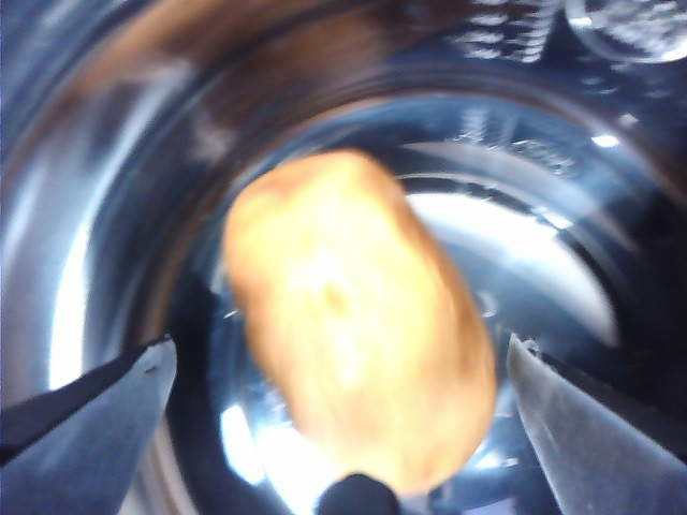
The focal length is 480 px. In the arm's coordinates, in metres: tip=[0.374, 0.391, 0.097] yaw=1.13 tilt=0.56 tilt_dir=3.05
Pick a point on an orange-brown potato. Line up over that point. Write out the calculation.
Orange-brown potato: pixel (354, 323)
Going straight down, the gripper lands at: (351, 349)
Gap right in the picture ~ 0.010 m
Gap up in the picture ~ 0.007 m
Picture right, in the arm's axes = (cos(yaw), sin(yaw)) = (cos(1.13), sin(1.13)) = (0.427, 0.904)
Picture up, in the arm's axes = (-sin(yaw), cos(yaw)) = (-0.904, 0.427)
Move = gap right * picture right + gap up * picture up = 0.010 * (0.427, 0.904) + 0.007 * (-0.904, 0.427) = (-0.002, 0.012) m
Target = tip + move = (0.374, 0.391) + (-0.002, 0.012) = (0.372, 0.403) m
Distance to move = sqrt((-0.002)**2 + 0.012**2) = 0.012 m
Lined up to begin with (within 0.02 m)? 0.012 < 0.02, so yes
